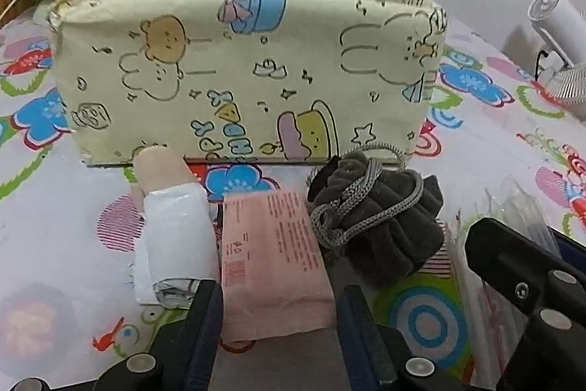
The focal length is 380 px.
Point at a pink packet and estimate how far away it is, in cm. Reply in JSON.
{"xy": [274, 279], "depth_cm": 13.5}
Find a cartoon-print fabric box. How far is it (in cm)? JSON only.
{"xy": [202, 54], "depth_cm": 16.3}
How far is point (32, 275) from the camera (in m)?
0.152
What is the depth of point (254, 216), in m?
0.167
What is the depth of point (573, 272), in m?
0.076
